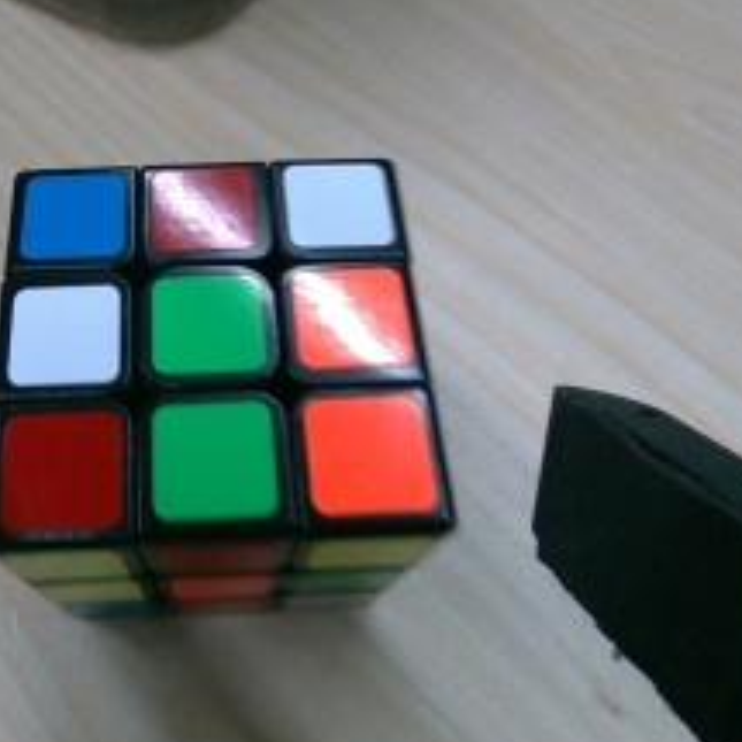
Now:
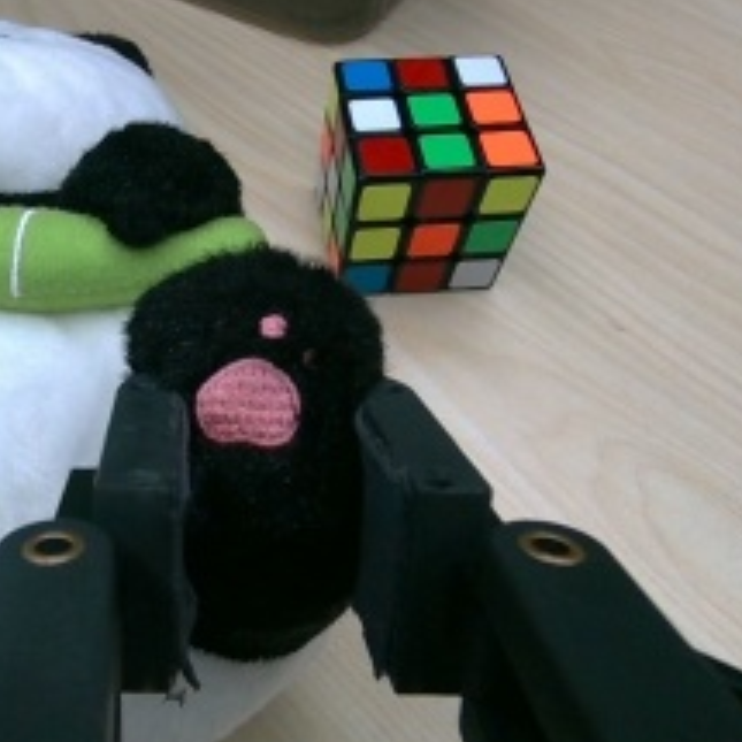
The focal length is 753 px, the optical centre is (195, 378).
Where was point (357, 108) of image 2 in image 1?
[29, 315]
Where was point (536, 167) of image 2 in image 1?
[435, 516]
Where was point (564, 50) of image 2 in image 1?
[555, 62]
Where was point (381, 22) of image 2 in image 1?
[250, 3]
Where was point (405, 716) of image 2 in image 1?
out of view
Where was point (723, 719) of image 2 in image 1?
on the gripper
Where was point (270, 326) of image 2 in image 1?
out of view
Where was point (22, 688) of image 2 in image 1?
on the gripper
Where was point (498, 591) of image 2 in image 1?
on the gripper
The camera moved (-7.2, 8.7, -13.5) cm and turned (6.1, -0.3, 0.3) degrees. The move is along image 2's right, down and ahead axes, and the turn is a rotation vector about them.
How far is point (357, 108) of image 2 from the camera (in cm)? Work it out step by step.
In image 1: (29, 315)
Lens distortion: small
Corrected for the turn = (29, 315) rotated by (-6.1, 0.3, -0.3) degrees = (34, 396)
Parallax in x = 34 - 357 = -323 px
Pixels from centre = 34 - 195 = -161 px
Depth = (focal length × move right - pixels from centre × move ahead) / parallax = (753 × (-7.2) - (-161) × (-13.5)) / (-323) = (-5421.6 - 2173.5) / (-323) = -7595.1 / (-323) = 23.5 cm
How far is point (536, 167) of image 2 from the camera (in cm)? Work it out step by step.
In image 1: (435, 516)
Lens distortion: small
Corrected for the turn = (435, 516) rotated by (-6.1, 0.3, -0.3) degrees = (447, 600)
Parallax in y = 600 - 167 = 433 px
Pixels from centre = 600 - 378 = 222 px
Depth = (focal length × move down - pixels from centre × move ahead) / parallax = (753 × 8.7 - 222 × (-13.5)) / 433 = (6551.1 - (-2997)) / 433 = 9548.1 / 433 = 22.1 cm
